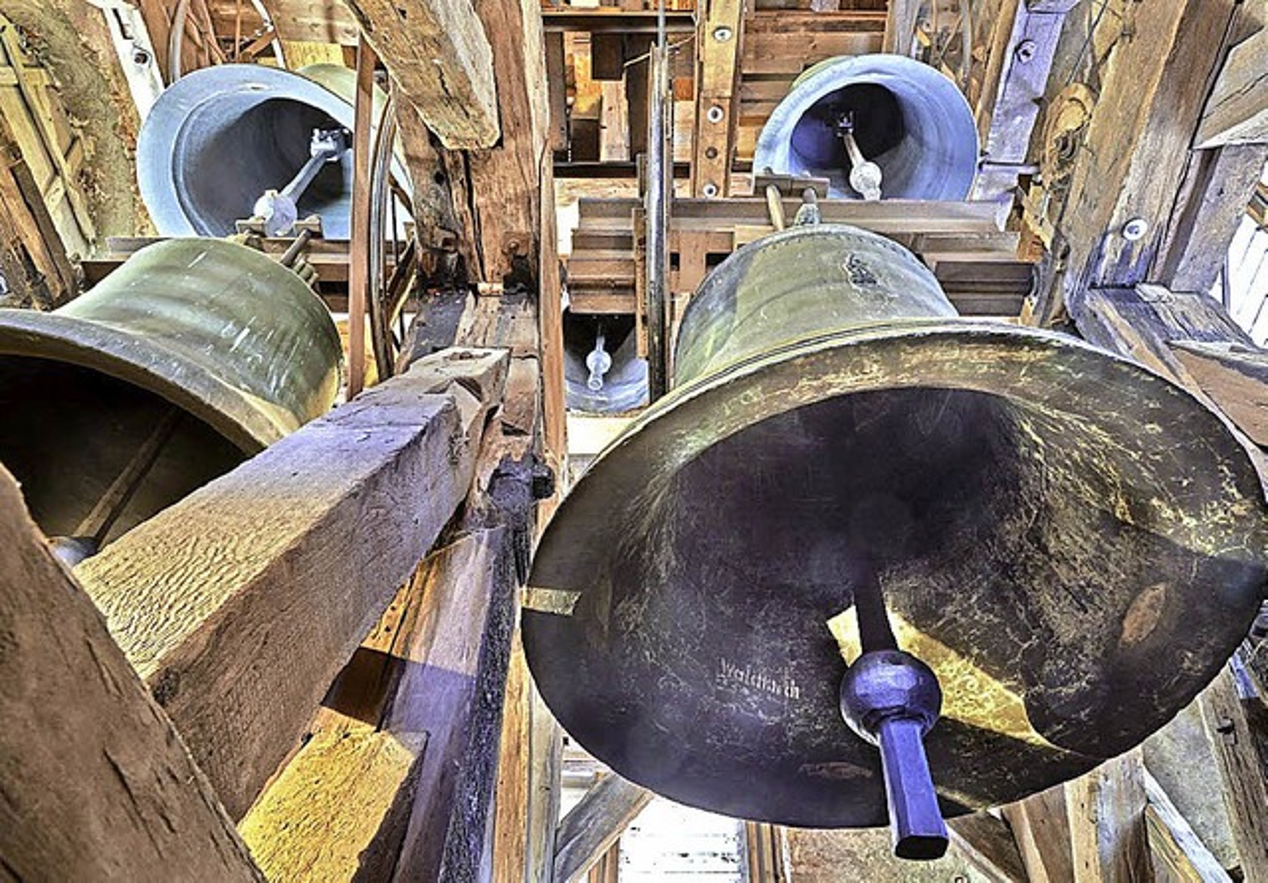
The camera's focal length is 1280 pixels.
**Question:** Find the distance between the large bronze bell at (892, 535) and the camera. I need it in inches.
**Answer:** Estimated at 96 inches.

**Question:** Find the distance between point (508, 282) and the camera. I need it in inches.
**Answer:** Estimated at 118 inches.

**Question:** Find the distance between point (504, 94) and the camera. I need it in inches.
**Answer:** Estimated at 107 inches.

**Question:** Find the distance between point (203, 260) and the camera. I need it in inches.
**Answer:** Estimated at 106 inches.

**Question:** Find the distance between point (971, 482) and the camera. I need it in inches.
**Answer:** Estimated at 95 inches.

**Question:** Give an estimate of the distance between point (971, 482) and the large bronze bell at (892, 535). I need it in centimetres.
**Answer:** ~18 centimetres

